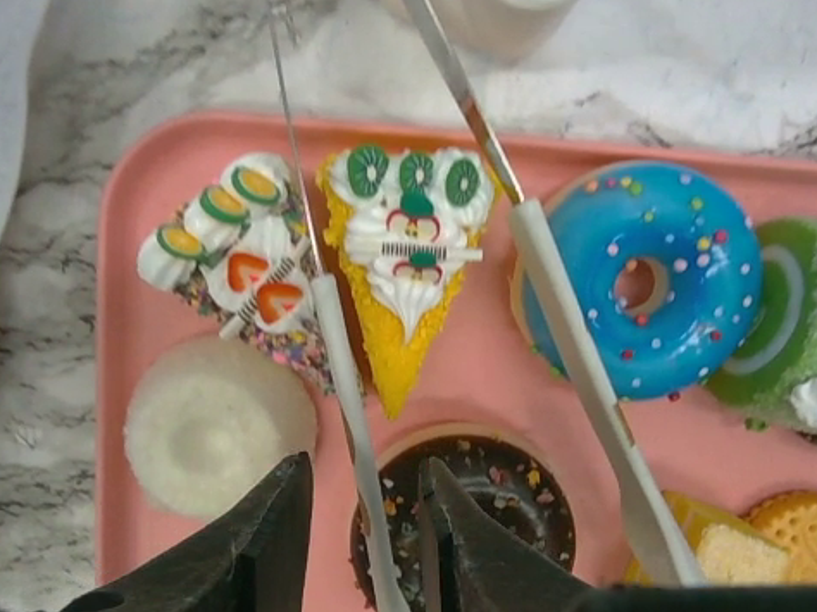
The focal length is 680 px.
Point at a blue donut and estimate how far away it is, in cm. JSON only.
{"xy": [662, 218], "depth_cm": 17.6}
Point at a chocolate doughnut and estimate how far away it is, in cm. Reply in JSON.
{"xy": [505, 480], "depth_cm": 19.4}
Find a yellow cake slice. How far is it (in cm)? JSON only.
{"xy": [409, 212], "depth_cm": 16.8}
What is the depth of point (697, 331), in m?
0.186
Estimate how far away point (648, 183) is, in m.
0.177
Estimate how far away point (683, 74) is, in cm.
20.5
